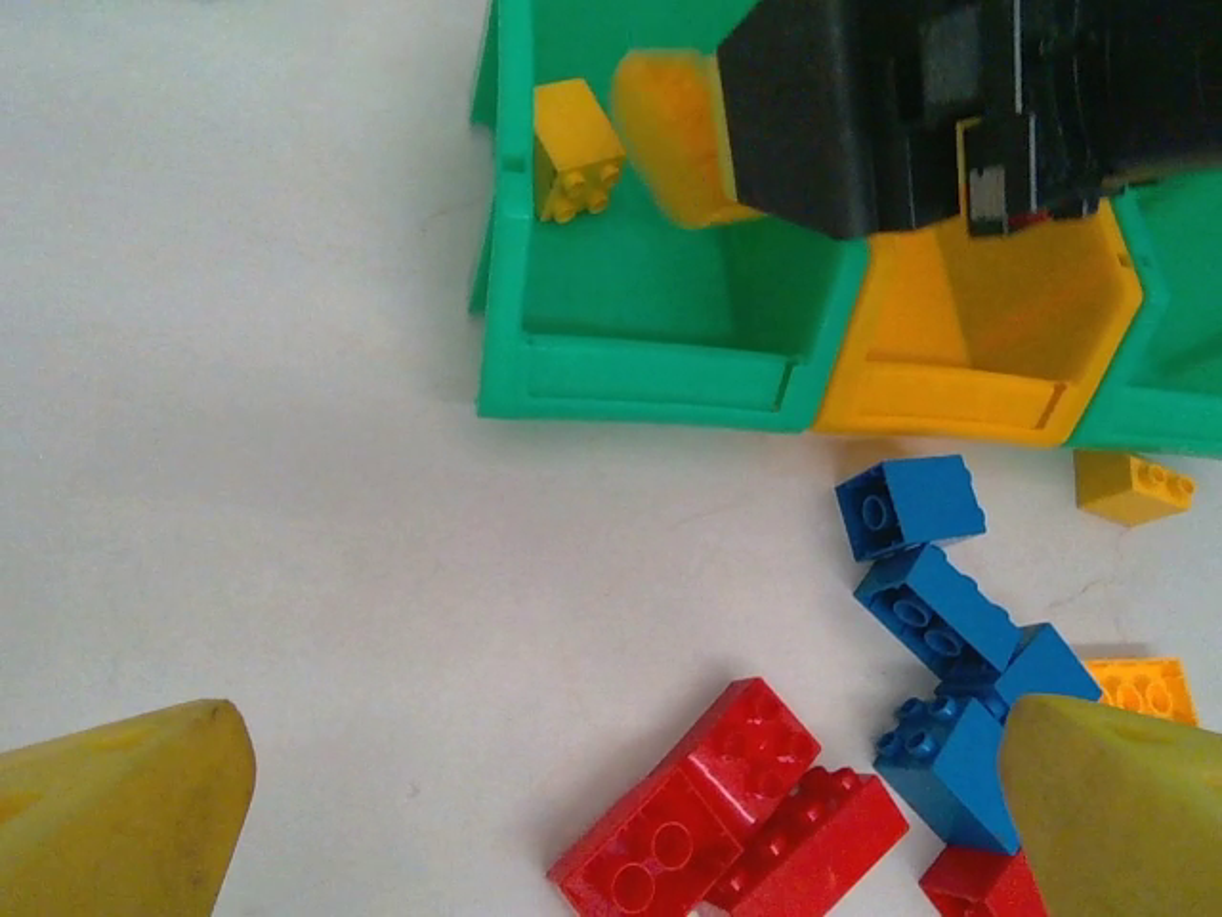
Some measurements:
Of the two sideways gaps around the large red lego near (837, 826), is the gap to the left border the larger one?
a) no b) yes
b)
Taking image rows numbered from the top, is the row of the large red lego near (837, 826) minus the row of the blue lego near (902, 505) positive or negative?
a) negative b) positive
b)
